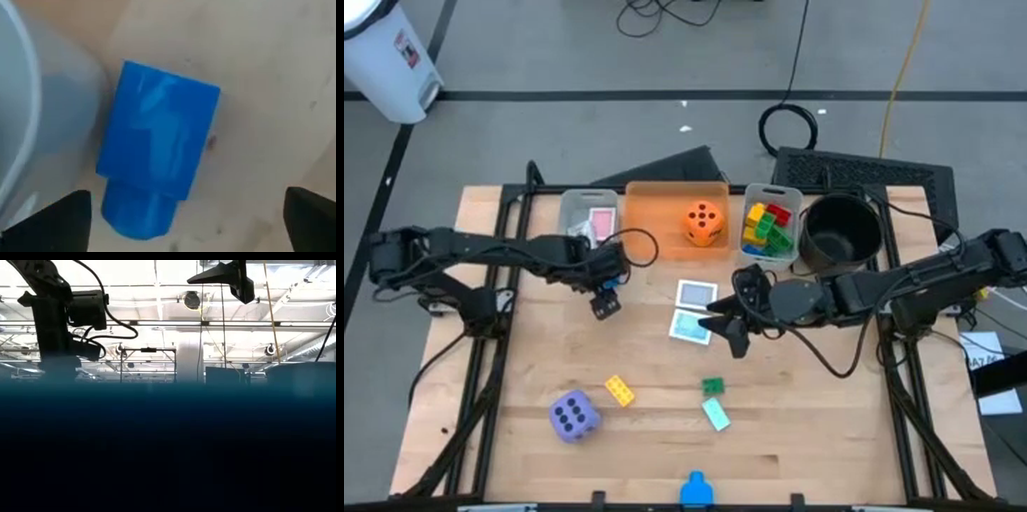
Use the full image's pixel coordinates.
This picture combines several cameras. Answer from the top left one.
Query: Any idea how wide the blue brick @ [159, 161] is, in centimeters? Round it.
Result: 3 cm
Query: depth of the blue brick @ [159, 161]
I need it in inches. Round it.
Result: 4 in
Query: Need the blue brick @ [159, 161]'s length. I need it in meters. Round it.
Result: 0.06 m
